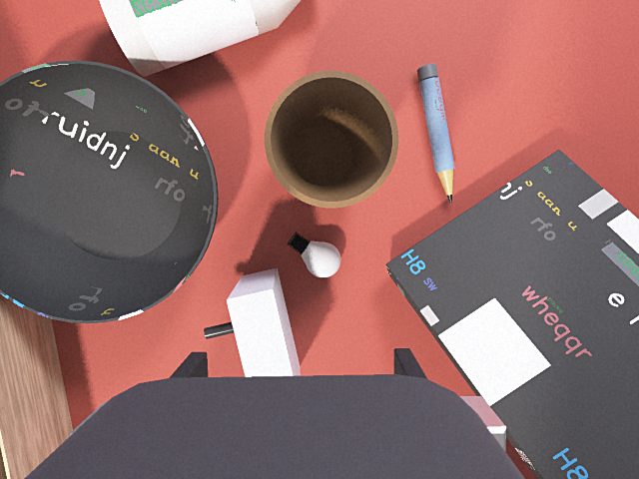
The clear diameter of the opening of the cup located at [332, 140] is 6 centimetres.
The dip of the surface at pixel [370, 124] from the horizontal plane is 82 deg.
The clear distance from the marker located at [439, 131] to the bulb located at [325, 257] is 9 centimetres.
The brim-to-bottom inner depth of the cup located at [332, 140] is 7 centimetres.
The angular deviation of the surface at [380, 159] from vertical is 6 deg.
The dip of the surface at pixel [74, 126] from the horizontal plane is 33 deg.
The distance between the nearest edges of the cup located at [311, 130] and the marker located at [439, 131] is 5 centimetres.
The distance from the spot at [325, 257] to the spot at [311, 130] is 9 centimetres.
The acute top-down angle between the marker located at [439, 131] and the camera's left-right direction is 78 deg.
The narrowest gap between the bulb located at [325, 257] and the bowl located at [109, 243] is 5 centimetres.
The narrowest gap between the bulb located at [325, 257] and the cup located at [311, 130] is 3 centimetres.
